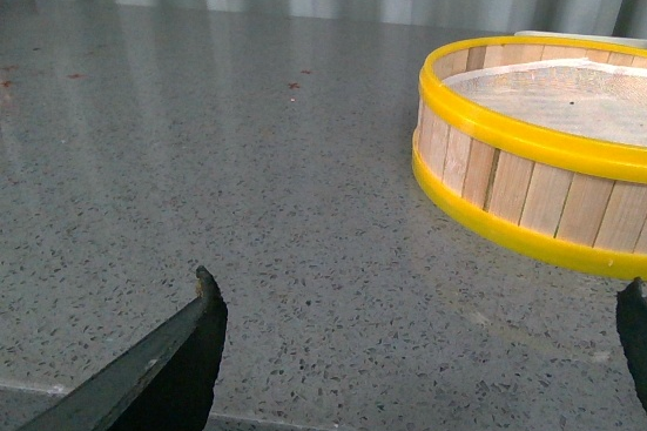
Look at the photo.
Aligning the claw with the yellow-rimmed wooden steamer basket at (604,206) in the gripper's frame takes 3.7 inches to the right and 1.4 inches down.
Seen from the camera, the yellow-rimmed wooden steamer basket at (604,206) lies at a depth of 8.3 inches.
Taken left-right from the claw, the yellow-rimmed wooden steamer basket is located 3.7 inches to the right.
